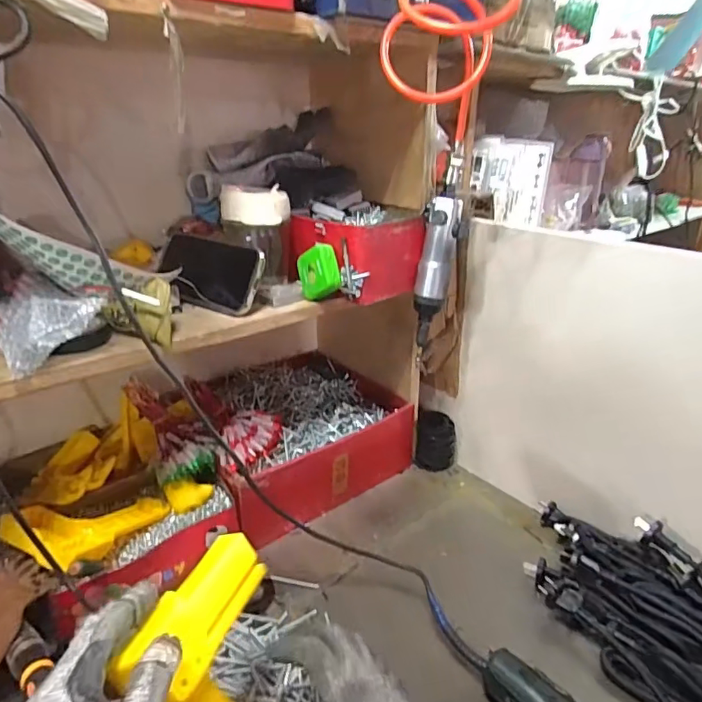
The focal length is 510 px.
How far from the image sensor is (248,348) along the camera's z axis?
87.2 cm

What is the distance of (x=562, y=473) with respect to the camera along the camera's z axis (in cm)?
65.9

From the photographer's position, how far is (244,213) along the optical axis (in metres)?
0.571

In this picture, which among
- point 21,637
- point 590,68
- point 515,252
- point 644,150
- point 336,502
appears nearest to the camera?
point 21,637

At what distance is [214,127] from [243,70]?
81 mm

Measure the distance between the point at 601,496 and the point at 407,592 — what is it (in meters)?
0.266

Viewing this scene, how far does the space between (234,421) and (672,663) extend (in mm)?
513

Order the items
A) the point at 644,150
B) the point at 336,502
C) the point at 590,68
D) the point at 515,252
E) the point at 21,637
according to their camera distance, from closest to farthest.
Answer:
the point at 21,637
the point at 515,252
the point at 336,502
the point at 590,68
the point at 644,150

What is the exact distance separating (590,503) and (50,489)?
0.675 meters

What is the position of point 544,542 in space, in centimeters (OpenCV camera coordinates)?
(25.1, 24.7, 66.0)

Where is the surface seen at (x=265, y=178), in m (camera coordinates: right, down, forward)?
(-0.115, -0.234, 0.687)

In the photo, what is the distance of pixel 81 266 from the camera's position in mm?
476

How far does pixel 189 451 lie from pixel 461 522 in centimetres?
36.1

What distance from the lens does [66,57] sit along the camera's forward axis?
22.03 inches

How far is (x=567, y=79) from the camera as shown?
0.782 meters

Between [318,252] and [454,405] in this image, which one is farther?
[454,405]

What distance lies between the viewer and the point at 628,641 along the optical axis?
1.631ft

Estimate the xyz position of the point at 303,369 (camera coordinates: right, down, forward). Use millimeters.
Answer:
(-80, 32, 873)

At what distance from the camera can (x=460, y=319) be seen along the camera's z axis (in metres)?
0.720

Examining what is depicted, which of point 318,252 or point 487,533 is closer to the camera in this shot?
point 318,252

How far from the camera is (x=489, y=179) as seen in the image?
72.8cm

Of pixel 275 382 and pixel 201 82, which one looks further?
pixel 275 382

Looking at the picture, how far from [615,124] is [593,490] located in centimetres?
72.4
